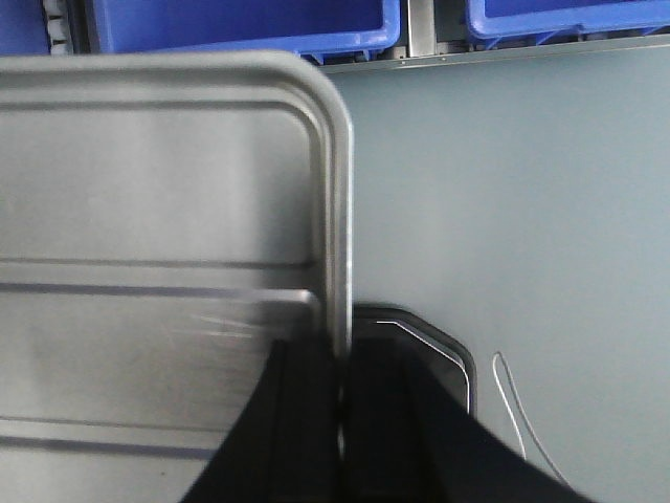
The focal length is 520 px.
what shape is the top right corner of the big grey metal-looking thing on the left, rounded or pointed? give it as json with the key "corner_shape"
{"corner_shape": "rounded"}
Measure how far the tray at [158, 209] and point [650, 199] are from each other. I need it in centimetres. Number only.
104.2
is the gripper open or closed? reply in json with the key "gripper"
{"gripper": "closed"}
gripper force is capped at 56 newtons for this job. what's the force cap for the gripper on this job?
56 newtons
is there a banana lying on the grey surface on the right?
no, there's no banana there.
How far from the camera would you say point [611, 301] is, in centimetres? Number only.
94.6
